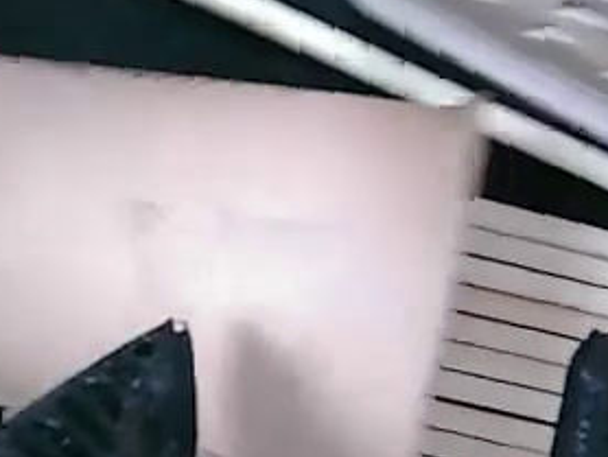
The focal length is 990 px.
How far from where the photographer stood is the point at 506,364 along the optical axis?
0.657ft

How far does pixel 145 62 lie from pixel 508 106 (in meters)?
0.07

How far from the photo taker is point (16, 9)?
0.651 ft

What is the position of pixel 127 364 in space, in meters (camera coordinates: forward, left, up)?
(0.121, 0.022, -0.017)

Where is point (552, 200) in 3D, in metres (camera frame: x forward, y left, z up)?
(0.201, -0.049, 0.006)

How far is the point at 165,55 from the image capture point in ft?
0.65

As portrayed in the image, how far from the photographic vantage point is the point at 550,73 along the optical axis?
192mm

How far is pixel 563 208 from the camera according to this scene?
20.1 centimetres

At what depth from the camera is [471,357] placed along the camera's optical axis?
20.0cm

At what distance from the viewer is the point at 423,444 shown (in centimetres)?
20.0

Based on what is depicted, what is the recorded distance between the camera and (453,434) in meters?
0.20

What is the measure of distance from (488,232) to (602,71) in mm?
40

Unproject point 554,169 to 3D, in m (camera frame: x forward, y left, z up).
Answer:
(0.201, -0.050, 0.012)

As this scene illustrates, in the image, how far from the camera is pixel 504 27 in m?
0.18
